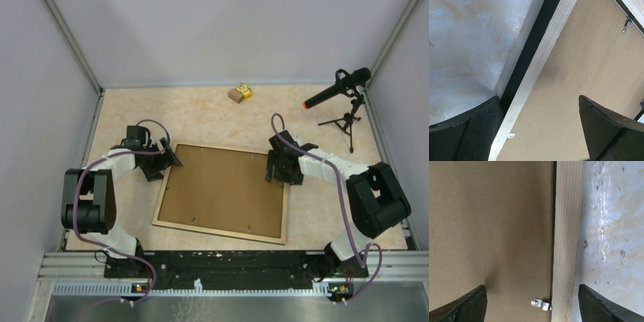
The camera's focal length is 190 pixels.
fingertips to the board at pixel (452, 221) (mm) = 77
